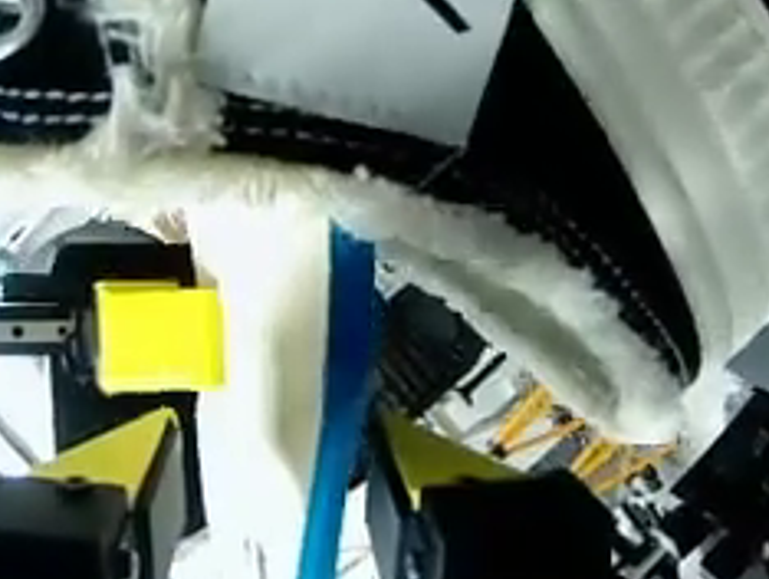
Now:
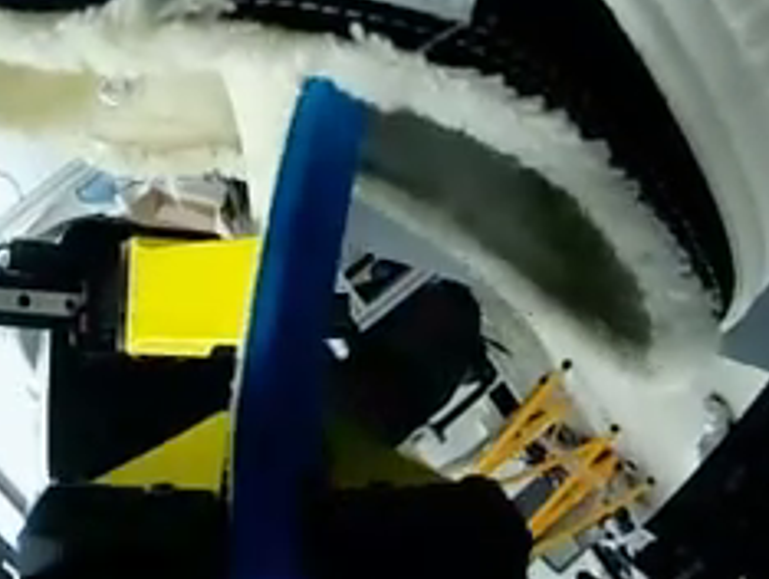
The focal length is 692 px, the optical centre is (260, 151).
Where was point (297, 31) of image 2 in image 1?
[293, 165]
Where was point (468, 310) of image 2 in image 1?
hidden
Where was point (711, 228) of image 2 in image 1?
moved
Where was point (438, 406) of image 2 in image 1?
[463, 371]
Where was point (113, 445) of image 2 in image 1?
hidden
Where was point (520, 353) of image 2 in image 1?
hidden
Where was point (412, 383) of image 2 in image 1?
[434, 359]
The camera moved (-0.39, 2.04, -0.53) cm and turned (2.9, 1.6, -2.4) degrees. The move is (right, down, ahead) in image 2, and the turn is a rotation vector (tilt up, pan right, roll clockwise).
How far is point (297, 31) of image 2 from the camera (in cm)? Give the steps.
Match in image 1: (293, 165)
Lens distortion: small
With the camera's turn undone = (293, 165) rotated by (-2.9, -1.6, 2.4) degrees = (272, 201)
Disparity in y = 201 - 31 = 170 px
Pixels from centre = 201 - 151 = 50 px
Depth = (focal length * move down - pixels from centre * move ahead) / disparity = (692 * 2.04 - 50 * (-0.53)) / 170 = (1411.68 - (-26.5)) / 170 = 1438.18 / 170 = 8.5 cm
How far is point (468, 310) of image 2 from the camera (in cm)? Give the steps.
Match in image 1: hidden, so can't triangulate
Depth: about 194.5 cm
